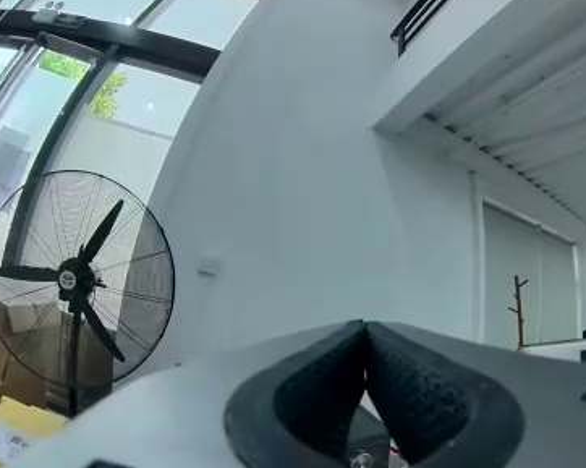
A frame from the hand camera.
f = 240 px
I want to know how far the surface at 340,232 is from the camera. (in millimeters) 1599 millimeters
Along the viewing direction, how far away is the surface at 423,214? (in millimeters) 1794 millimeters
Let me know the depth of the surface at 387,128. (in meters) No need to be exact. 1.71 meters
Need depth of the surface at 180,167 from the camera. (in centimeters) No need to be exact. 142 centimeters
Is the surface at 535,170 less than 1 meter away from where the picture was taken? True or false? false
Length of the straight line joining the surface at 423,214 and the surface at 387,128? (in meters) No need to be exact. 0.77 meters
